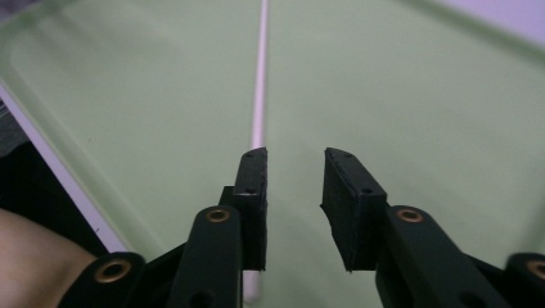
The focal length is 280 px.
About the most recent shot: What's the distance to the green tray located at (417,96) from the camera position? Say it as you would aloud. seven inches
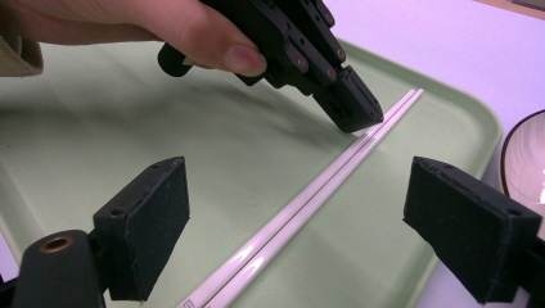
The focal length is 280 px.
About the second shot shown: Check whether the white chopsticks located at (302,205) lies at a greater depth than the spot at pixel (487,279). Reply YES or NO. YES
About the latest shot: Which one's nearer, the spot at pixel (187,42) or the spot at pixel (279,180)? the spot at pixel (187,42)
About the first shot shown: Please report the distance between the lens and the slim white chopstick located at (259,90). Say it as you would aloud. seven inches
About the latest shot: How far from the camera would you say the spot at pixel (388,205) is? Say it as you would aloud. six inches
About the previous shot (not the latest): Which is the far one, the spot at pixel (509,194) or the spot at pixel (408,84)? the spot at pixel (408,84)
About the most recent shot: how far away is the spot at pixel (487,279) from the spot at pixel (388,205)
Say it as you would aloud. four inches
